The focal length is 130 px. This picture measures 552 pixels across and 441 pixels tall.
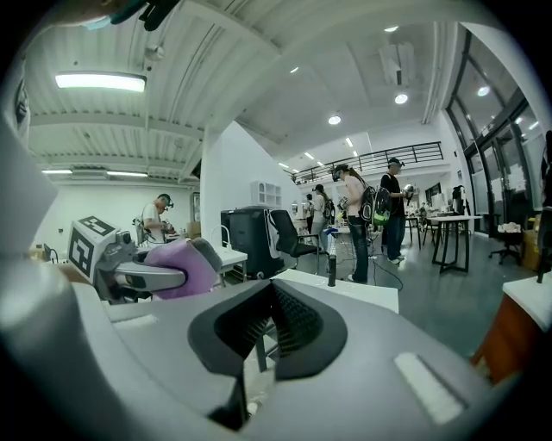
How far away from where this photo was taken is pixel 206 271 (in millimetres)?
178

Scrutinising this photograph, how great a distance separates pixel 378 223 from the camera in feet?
3.808

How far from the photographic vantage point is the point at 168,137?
1.968 m

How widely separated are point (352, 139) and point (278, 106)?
4287 mm

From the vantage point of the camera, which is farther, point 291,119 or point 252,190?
point 291,119

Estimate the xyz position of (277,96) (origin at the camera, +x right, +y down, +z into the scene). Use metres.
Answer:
(0.154, -4.445, 3.848)

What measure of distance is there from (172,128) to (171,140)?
60.7cm

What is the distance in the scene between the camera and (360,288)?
56.4cm

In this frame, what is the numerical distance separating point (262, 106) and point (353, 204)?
17.335 ft

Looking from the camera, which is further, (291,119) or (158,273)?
(291,119)

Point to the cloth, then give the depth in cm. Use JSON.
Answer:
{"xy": [197, 269], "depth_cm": 17.1}

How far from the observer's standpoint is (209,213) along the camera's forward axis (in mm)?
1784

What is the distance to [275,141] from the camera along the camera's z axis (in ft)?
22.152

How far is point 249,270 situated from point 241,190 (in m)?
1.958

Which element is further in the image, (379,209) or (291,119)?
(291,119)

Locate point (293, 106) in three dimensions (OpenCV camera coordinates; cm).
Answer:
(82.9, -444.7, 432.5)

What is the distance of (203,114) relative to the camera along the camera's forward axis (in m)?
1.673

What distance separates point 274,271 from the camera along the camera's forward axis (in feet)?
6.223
